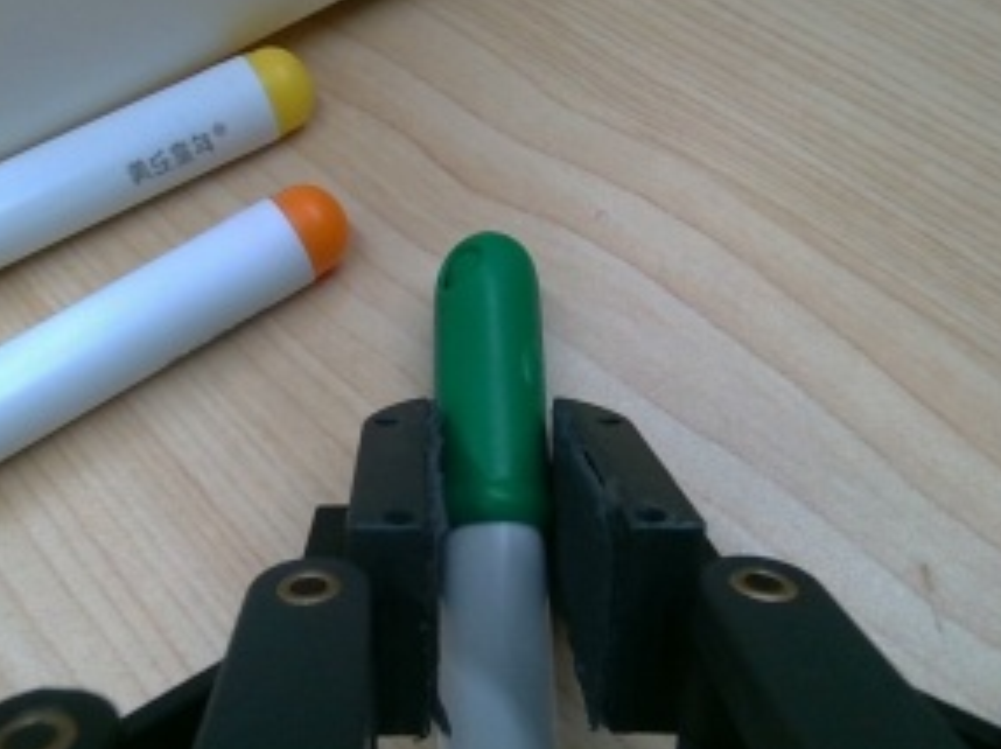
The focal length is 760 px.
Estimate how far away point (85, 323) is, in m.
0.110
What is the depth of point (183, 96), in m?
0.129
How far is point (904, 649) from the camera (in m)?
0.105
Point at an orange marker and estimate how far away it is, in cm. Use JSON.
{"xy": [40, 386], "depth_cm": 10.7}
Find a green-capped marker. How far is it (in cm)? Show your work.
Location: (491, 365)
Opposite edges: (435, 379), (544, 379)
Apparent span = 544 - 435 = 109 px
Real span: about 1.4 cm
Distance from the camera = focal length * real span / apparent span = 760 * 1.4 / 109 = 9.8 cm
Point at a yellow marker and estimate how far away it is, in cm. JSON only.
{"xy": [5, 180], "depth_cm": 12.2}
